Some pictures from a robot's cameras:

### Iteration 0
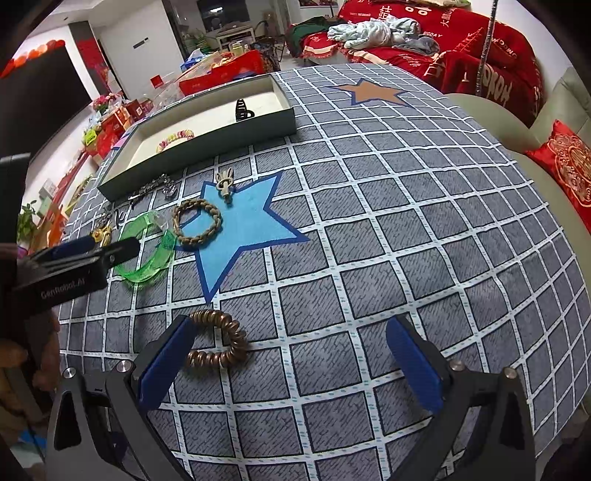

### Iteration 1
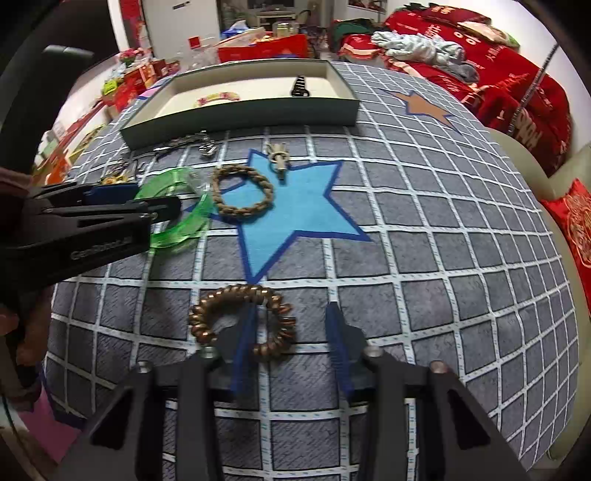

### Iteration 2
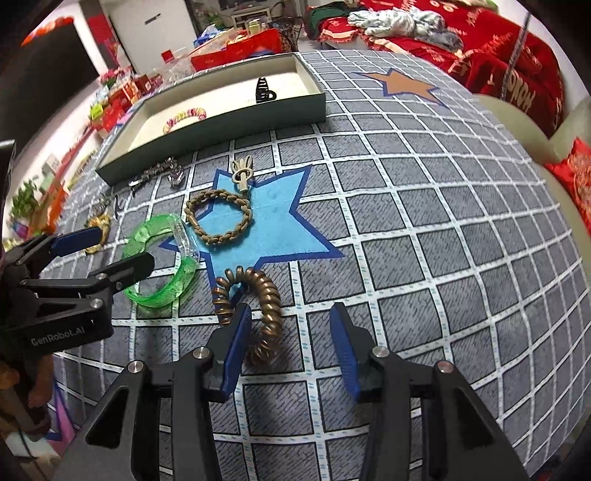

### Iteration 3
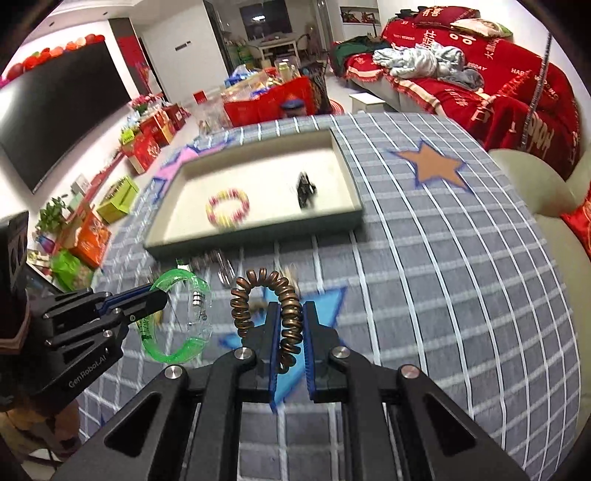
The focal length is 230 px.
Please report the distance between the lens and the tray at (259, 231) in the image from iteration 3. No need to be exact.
0.25 meters

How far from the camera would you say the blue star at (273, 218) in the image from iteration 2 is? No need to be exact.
0.16 meters

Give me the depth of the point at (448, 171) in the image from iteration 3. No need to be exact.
0.29 meters

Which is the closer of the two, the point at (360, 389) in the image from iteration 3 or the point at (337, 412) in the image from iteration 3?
the point at (360, 389) in the image from iteration 3

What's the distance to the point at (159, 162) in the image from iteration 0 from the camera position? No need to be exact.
0.23 meters

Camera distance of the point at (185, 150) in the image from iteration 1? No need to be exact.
0.21 meters

